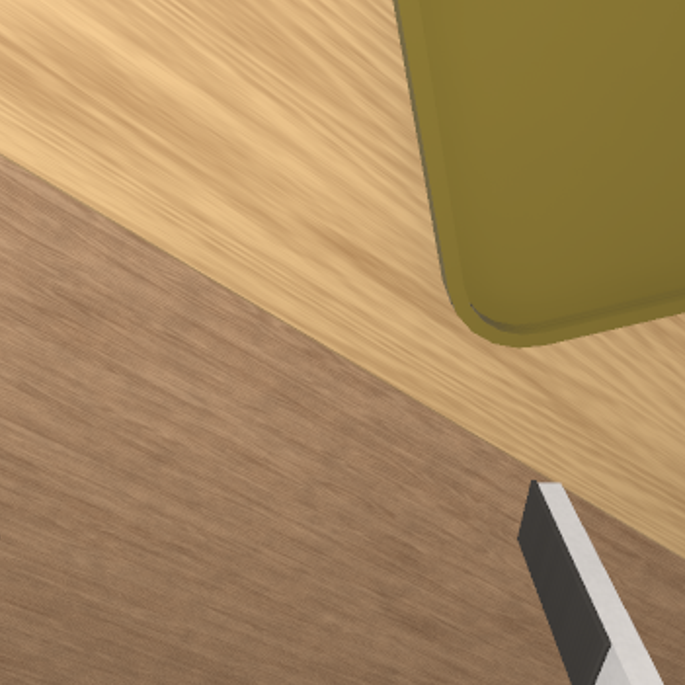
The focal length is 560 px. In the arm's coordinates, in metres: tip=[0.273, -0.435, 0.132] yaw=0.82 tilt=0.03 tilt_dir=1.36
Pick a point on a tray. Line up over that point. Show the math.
Tray: pixel (635, 59)
Spot straight below the gripper: (285, 237)
Error right in the picture ≈ 0.132 m
Error up in the picture ≈ 0.066 m
Picture right, in the arm's axes = (cos(yaw), sin(yaw)) = (cos(0.82), sin(0.82)) = (0.682, 0.731)
Picture up, in the arm's axes = (-sin(yaw), cos(yaw)) = (-0.731, 0.682)
Move = error right × picture right + error up × picture up = 0.132 × (0.682, 0.731) + 0.066 × (-0.731, 0.682) = (0.042, 0.142) m
New position = tip + move = (0.273, -0.435) + (0.042, 0.142) = (0.315, -0.293) m
Distance to move = √(0.042² + 0.142²) = 0.148 m
Already lined up (within 0.02 m)? 0.148 ≥ 0.02, so no
